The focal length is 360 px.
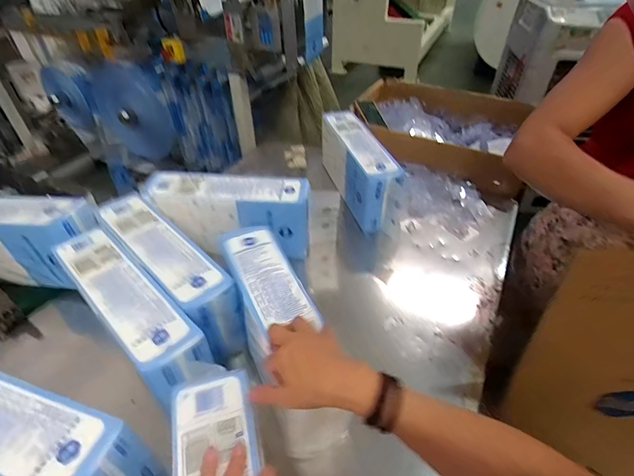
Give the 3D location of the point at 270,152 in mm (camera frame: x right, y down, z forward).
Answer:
(-203, -370, 1582)

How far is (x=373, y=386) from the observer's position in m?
0.37

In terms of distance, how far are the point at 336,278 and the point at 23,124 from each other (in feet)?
7.63

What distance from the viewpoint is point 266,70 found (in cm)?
149.3

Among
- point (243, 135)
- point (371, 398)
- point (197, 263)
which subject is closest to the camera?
point (371, 398)

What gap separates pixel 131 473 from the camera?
17.68 inches

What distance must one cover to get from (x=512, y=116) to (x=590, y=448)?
2.959ft

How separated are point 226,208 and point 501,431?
57.6 centimetres

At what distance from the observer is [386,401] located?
35.0cm

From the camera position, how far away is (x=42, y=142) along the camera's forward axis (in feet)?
7.40

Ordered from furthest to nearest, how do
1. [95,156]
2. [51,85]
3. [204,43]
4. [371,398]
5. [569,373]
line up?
[95,156], [51,85], [204,43], [569,373], [371,398]

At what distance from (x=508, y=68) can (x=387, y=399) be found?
150.8cm

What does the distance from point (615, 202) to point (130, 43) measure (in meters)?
1.66

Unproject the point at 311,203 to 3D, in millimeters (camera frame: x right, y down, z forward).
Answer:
(-10, -71, 761)

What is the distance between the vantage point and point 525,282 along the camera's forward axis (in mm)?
855

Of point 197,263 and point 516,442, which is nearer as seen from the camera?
point 516,442

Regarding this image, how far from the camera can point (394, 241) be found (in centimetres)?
84.9

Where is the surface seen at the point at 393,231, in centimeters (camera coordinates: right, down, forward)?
(17.5, -1.4, 83.8)

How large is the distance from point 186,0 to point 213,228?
95.1 cm

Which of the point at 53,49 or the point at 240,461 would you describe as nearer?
the point at 240,461

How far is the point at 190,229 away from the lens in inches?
30.76

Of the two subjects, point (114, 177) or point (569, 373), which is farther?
point (114, 177)

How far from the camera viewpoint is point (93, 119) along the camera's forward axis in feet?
6.25
